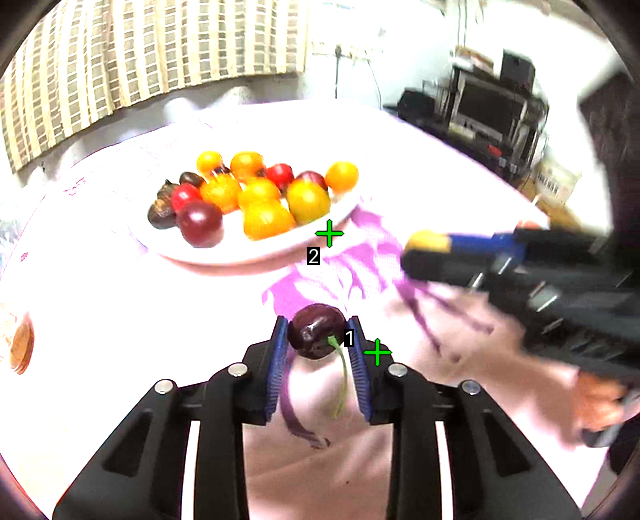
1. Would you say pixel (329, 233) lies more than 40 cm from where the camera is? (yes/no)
No
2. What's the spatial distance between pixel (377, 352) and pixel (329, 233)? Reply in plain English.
Looks like 15.4 cm.
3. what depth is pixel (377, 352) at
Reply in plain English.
About 9.0 cm.
